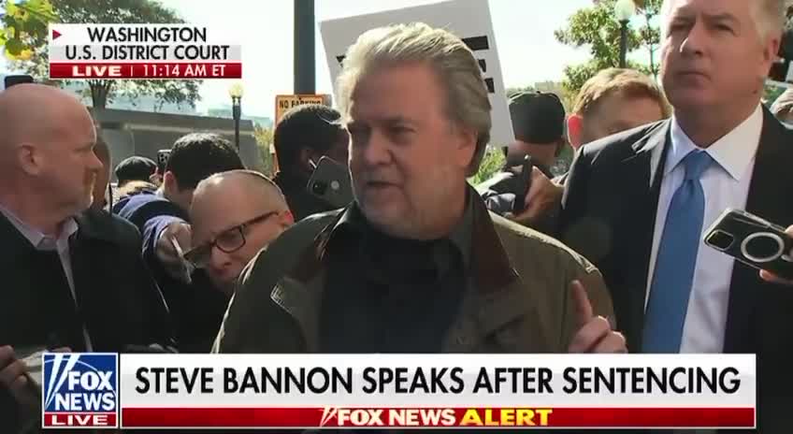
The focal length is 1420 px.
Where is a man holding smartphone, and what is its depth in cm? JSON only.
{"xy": [307, 153], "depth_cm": 311.7}
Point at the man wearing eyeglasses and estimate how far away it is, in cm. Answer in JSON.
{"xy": [234, 223], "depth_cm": 274.3}
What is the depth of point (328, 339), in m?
2.451
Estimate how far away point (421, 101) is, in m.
2.367
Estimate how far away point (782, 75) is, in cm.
249.0
